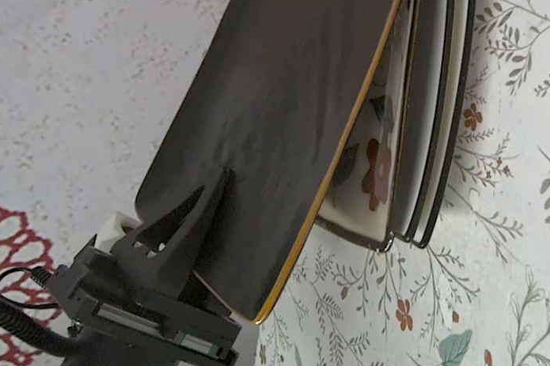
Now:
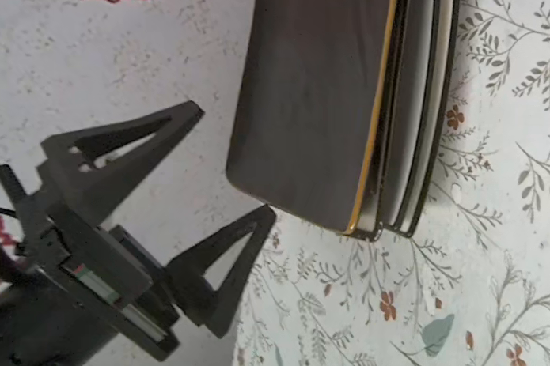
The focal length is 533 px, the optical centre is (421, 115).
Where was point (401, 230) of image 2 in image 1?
[414, 240]
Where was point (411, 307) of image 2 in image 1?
[428, 318]
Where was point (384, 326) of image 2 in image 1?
[400, 335]
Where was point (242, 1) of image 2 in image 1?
out of view
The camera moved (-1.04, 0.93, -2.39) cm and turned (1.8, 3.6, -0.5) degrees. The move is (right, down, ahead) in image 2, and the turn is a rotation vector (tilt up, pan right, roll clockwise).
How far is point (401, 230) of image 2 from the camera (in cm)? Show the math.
In image 1: (414, 240)
Lens distortion: small, but non-square pixels can throw off triangulation
Estimated depth ≈ 29.8 cm
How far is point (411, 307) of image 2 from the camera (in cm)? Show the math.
In image 1: (428, 318)
Lens distortion: small, but non-square pixels can throw off triangulation
Estimated depth ≈ 33.1 cm
